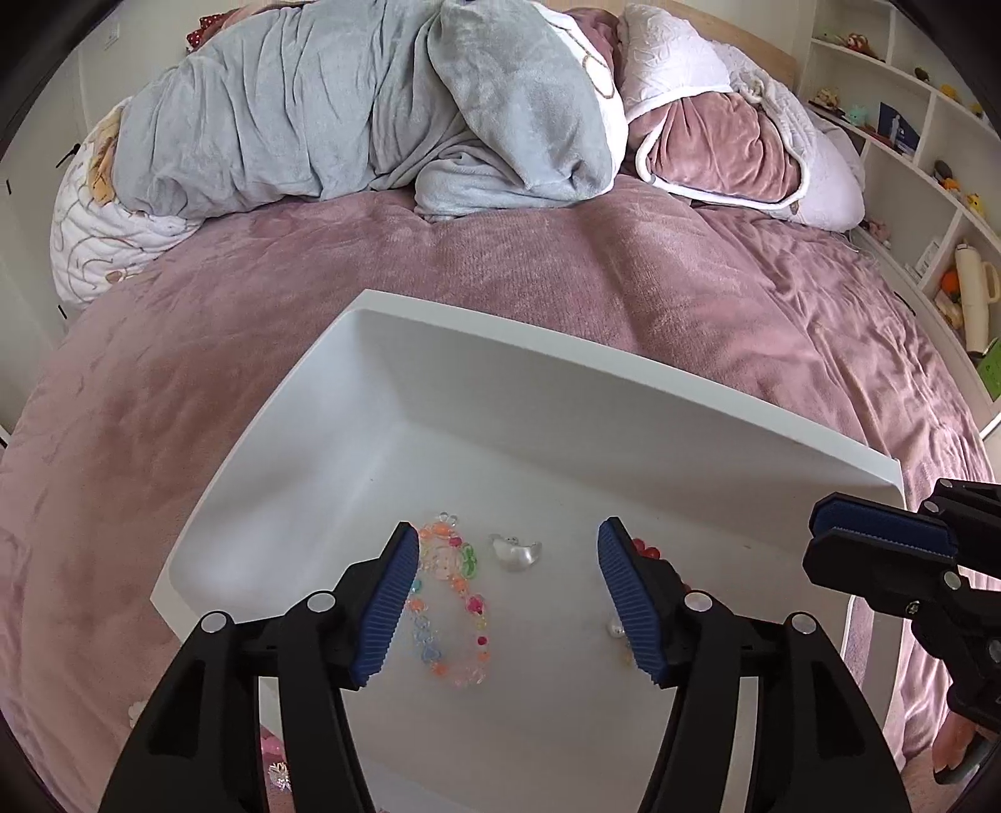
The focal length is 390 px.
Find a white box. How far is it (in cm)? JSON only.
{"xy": [415, 410], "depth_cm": 23.7}
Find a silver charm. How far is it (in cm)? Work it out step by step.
Pixel: (516, 557)
Endpoints: (493, 551), (538, 558)
Size in the image = √((538 - 493)² + (558 - 551)²) = 46 px
True size ≈ 2.5 cm
Distance = focal length · true size / size in the image = 390 · 2.5 / 46 = 21.2 cm
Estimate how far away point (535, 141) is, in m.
0.354
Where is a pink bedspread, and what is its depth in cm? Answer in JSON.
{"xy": [769, 309], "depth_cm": 33.2}
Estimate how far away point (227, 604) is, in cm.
13.6
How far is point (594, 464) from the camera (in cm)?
20.4
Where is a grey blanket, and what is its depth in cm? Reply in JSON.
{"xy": [477, 142], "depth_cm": 38.3}
